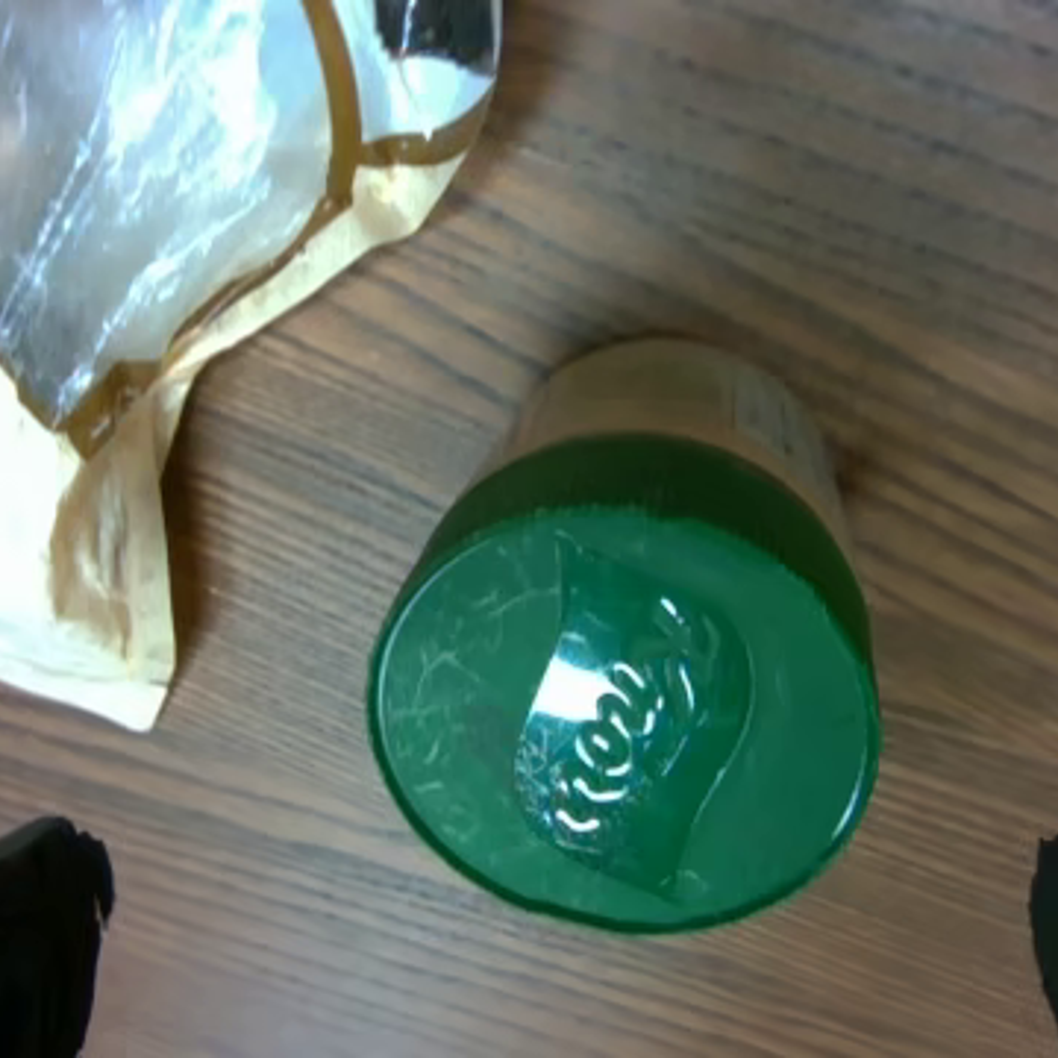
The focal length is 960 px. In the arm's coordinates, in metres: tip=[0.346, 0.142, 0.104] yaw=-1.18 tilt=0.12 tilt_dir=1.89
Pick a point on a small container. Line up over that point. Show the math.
Small container: at (627, 680)
Going straight down, the gripper lands at: (613, 724)
Error right in the image: about 0.001 m
Error up in the image: about 0.006 m
Image right, in the arm's axes = (cos(yaw), sin(yaw)) = (cos(-1.18), sin(-1.18)) = (0.381, -0.925)
Image up, in the arm's axes = (-sin(yaw), cos(yaw)) = (0.925, 0.381)
Move = error right * image right + error up * image up = 0.001 * (0.381, -0.925) + 0.006 * (0.925, 0.381) = (0.006, 0.001) m
Target = tip + move = (0.346, 0.142) + (0.006, 0.001) = (0.352, 0.143) m
Length of the move = sqrt(0.006^2 + 0.001^2) = 0.006 m
Lined up before the move (within 0.02 m)? 0.006 < 0.02, so yes
